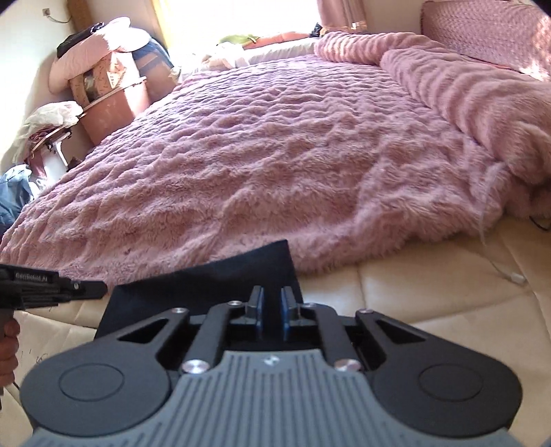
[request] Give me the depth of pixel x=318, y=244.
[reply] approximately 26.0 cm
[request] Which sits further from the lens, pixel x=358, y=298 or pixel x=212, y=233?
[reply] pixel x=212, y=233
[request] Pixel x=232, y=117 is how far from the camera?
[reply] approximately 56.1 cm
